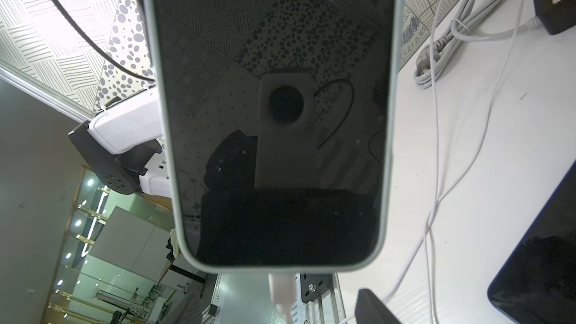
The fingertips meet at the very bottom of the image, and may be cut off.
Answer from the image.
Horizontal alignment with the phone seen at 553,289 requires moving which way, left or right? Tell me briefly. Right!
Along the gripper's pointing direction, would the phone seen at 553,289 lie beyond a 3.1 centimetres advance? yes
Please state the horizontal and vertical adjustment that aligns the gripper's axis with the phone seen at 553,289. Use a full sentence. Move the gripper 20.5 centimetres to the right and 6.5 centimetres down.
